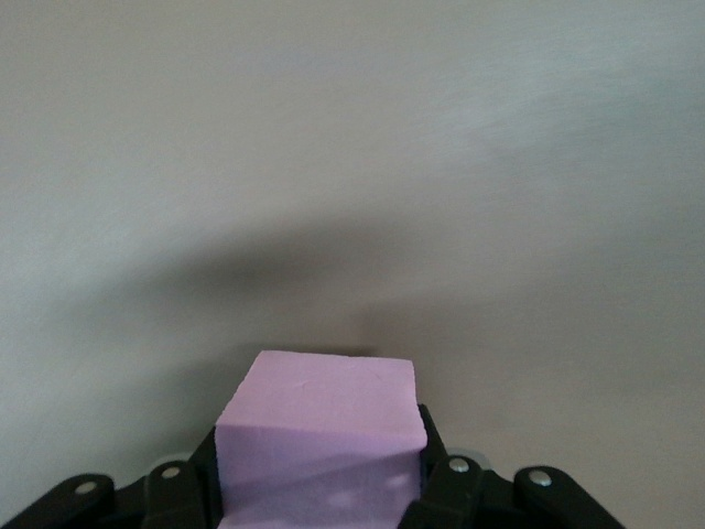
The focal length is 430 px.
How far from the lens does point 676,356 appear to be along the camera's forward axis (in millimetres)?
205

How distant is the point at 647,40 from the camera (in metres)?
0.179

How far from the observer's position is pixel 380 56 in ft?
0.618

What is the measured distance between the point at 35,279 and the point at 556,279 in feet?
0.872

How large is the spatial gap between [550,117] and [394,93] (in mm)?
70

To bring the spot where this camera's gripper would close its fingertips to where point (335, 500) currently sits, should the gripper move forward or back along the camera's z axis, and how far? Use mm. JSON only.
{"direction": "back", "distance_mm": 42}

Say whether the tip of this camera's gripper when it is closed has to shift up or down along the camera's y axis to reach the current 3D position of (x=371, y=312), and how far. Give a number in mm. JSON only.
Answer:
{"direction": "up", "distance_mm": 37}

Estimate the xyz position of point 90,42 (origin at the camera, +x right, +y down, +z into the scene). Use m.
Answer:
(-0.123, -0.104, 0.197)

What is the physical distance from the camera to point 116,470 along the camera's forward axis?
24.3cm

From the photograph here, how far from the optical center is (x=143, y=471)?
0.792ft

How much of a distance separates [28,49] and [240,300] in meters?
0.155

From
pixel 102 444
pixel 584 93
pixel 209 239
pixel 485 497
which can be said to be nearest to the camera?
pixel 485 497

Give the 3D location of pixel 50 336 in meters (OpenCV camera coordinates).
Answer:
(-0.166, 0.038, 0.229)

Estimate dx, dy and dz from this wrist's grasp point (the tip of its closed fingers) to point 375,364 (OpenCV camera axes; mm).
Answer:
(18, -22, 2)

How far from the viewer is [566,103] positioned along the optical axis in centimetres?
18.6

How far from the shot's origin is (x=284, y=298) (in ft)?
0.702

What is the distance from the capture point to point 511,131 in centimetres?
19.0

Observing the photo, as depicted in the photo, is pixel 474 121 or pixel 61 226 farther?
pixel 61 226

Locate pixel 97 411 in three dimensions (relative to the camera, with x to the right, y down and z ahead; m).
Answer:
(-0.144, 0.081, 0.236)

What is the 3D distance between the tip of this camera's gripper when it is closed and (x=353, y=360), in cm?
2.5

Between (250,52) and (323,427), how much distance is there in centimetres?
16.4

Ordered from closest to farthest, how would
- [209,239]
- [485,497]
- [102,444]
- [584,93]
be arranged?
[485,497], [584,93], [209,239], [102,444]

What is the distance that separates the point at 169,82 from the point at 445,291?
0.537ft

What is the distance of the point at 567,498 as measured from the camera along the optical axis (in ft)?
0.318

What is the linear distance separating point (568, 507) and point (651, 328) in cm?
14.6

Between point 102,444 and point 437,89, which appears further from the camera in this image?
point 102,444
